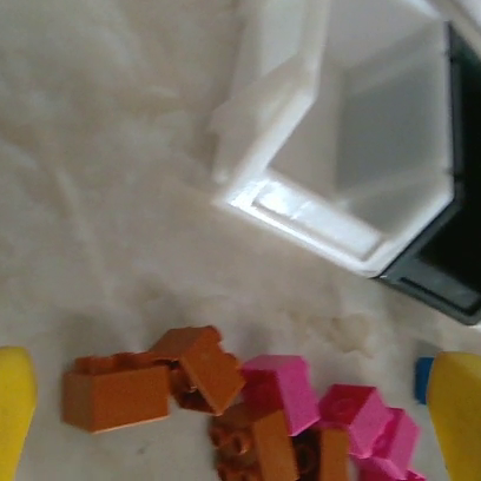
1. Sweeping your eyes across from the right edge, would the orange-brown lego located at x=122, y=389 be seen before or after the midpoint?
after
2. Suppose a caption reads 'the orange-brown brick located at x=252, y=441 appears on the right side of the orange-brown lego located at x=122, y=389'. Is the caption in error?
no
